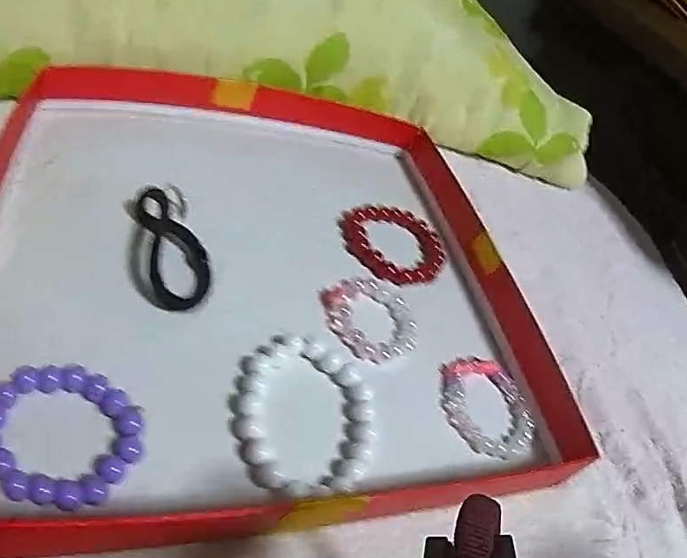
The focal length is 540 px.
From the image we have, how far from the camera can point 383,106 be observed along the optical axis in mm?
403

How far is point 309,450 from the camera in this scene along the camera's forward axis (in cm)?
19.5

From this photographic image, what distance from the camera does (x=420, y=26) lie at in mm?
387

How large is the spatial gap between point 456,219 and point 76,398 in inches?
9.56

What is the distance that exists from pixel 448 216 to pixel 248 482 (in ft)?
0.72

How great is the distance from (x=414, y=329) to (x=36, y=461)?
0.18 meters

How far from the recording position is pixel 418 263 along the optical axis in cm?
30.4

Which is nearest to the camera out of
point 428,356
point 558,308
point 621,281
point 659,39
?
point 428,356

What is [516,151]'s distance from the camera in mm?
469

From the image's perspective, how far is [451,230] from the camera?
0.34 metres

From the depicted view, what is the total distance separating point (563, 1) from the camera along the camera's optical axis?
3.070 feet

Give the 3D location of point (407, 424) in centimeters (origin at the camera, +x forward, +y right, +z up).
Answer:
(22.2, 2.7, -6.2)

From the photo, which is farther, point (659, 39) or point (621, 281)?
point (659, 39)

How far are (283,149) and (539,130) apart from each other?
0.833ft

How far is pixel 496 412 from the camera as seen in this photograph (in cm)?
24.9

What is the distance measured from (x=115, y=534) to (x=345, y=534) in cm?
8.3

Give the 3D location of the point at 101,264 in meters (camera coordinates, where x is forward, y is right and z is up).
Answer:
(0.220, -0.105, 0.012)

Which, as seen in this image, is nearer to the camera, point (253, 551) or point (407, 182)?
point (253, 551)

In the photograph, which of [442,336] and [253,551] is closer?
[253,551]

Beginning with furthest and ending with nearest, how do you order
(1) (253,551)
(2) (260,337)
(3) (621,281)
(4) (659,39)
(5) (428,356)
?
(4) (659,39) > (3) (621,281) > (5) (428,356) > (2) (260,337) > (1) (253,551)

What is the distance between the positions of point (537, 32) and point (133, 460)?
3.595 feet

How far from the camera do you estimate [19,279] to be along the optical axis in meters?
0.20

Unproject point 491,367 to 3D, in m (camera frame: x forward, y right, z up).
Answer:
(0.265, 0.075, -0.044)
